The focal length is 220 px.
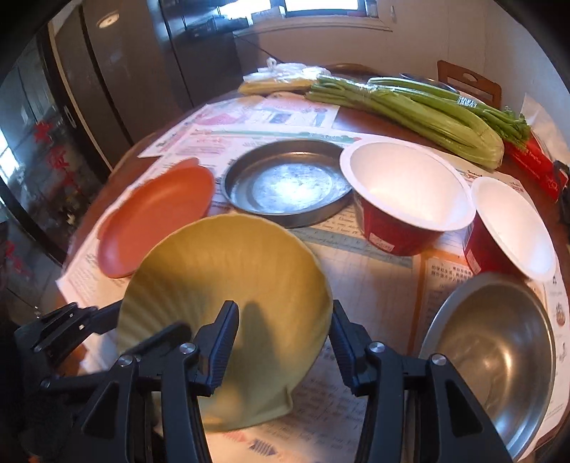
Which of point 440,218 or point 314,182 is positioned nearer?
point 440,218

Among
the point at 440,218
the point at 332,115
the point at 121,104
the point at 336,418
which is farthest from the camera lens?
the point at 121,104

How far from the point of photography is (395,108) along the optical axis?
0.867ft

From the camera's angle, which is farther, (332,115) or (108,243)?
(332,115)

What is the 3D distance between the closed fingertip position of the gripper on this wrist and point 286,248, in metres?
0.038

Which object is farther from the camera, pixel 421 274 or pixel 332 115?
pixel 332 115

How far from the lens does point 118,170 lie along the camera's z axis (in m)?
0.355

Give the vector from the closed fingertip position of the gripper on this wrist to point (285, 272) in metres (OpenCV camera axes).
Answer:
(0.000, -0.022, 0.008)

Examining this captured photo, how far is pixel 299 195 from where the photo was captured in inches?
8.14

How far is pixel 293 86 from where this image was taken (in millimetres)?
399

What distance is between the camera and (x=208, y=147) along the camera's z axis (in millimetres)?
303

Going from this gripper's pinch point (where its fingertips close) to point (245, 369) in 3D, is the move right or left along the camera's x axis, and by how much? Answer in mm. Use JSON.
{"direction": "left", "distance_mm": 24}

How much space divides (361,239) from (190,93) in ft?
3.276

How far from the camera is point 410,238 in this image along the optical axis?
0.125m

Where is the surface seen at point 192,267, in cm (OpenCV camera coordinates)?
(-6.7, 1.4, 15.2)

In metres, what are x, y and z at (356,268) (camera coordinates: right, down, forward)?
(0.054, 0.014, 0.153)

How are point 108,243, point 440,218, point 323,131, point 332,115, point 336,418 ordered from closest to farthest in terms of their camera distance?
point 336,418
point 440,218
point 108,243
point 323,131
point 332,115

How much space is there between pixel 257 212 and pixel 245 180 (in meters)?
0.077

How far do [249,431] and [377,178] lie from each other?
221 mm

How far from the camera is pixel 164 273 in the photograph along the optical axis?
0.146 metres

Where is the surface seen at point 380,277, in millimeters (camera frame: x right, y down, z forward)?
(70, 20, 146)

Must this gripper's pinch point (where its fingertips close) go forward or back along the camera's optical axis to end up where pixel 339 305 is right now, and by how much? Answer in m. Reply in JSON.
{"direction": "back", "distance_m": 0.018}

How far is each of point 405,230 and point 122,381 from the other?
0.161 m

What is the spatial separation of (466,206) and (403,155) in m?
0.075

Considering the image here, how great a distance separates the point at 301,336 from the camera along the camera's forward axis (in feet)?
0.386

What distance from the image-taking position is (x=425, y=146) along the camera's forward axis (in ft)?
0.801

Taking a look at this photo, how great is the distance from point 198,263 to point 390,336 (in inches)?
5.63
